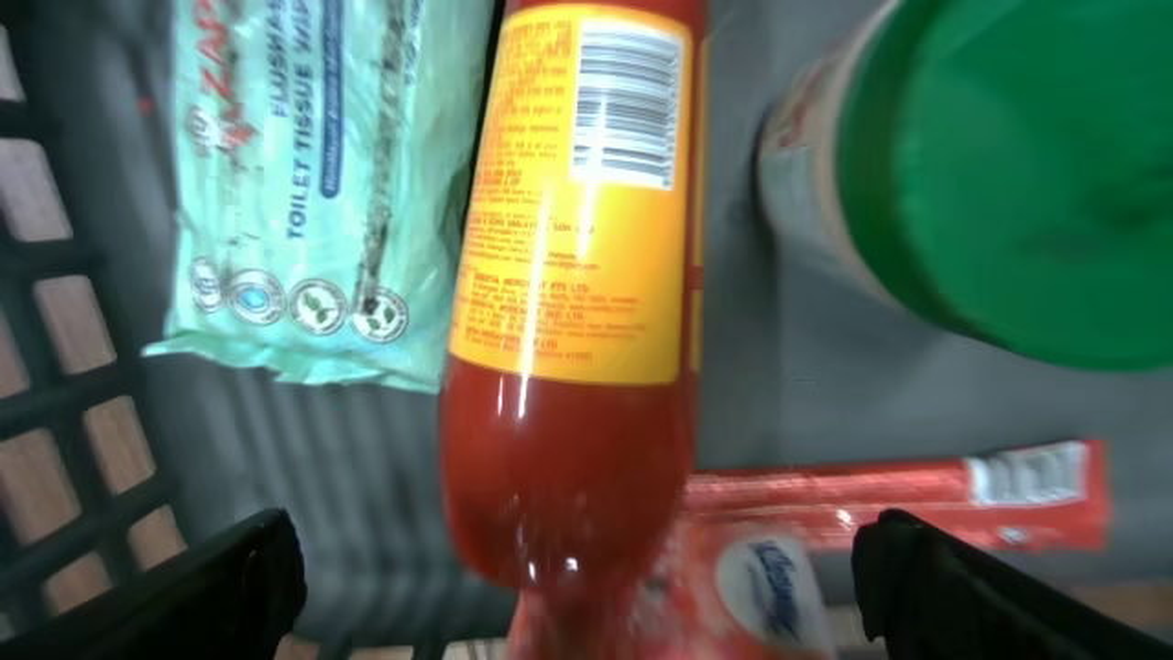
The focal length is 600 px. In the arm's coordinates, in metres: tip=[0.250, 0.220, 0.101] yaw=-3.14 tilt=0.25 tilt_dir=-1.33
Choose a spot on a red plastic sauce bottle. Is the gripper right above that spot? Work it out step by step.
Red plastic sauce bottle: at (569, 402)
Going straight down, the gripper lands at: (590, 480)
Error right in the image ≈ -0.004 m
Error up in the image ≈ 0.016 m
Image right, in the arm's axes = (cos(yaw), sin(yaw)) = (cos(-3.14), sin(-3.14)) = (-1.000, -0.002)
Image up, in the arm's axes = (-sin(yaw), cos(yaw)) = (0.002, -1.000)
Move = error right × image right + error up × image up = -0.004 × (-1.000, -0.002) + 0.016 × (0.002, -1.000) = (0.004, -0.016) m
New position = tip + move = (0.250, 0.220) + (0.004, -0.016) = (0.254, 0.204) m
Length of the move = √(0.004² + (-0.016)²) = 0.016 m
Lined up (within 0.02 m)? 0.016 < 0.02, so yes
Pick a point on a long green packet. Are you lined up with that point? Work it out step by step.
Long green packet: at (327, 85)
Going straight down, the gripper lands at: (590, 480)
Error right in the image ≈ -0.063 m
Error up in the image ≈ 0.079 m
Image right, in the arm's axes = (cos(yaw), sin(yaw)) = (cos(-3.14), sin(-3.14)) = (-1.000, -0.002)
Image up, in the arm's axes = (-sin(yaw), cos(yaw)) = (0.002, -1.000)
Move = error right × image right + error up × image up = -0.063 × (-1.000, -0.002) + 0.079 × (0.002, -1.000) = (0.063, -0.079) m
New position = tip + move = (0.250, 0.220) + (0.063, -0.079) = (0.313, 0.141) m
Length of the move = √(0.063² + (-0.079)²) = 0.101 m
Lined up (within 0.02 m)? 0.101 ≥ 0.02, so no
